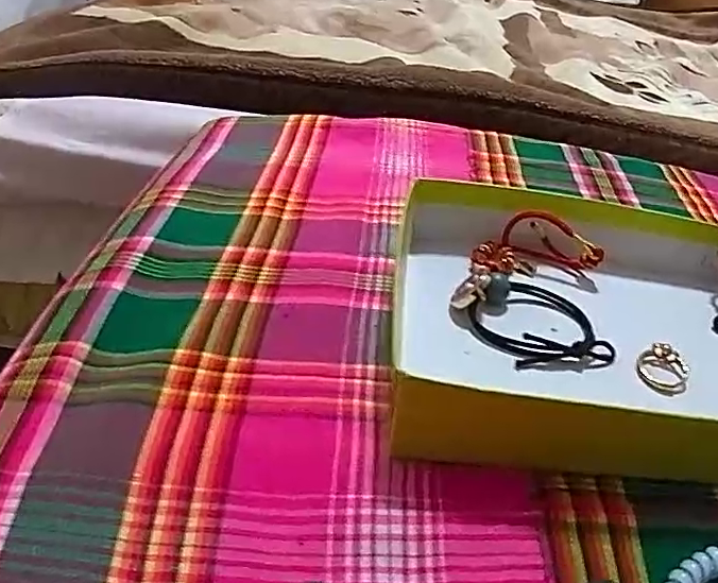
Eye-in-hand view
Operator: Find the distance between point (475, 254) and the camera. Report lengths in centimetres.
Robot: 29.8 cm.
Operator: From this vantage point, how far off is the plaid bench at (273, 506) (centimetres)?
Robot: 18.4 cm.
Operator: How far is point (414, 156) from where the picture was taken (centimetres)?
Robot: 40.9 cm.
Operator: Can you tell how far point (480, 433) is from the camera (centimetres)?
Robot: 19.1 cm.
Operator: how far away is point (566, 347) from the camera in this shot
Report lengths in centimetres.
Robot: 24.1 cm.
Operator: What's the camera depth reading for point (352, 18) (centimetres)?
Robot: 101.8 cm.
